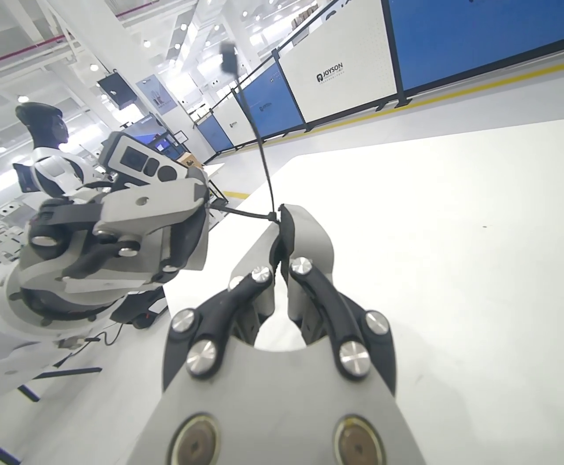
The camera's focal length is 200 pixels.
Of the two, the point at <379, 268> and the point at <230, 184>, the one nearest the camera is the point at <379, 268>.
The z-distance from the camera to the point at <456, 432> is 0.139 m.
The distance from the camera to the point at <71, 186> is 1.082 m.
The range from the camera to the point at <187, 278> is 0.463 m.
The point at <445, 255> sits 0.224 m from the camera.
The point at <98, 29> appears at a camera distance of 2.750 m.
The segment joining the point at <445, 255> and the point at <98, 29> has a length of 4.748 m.
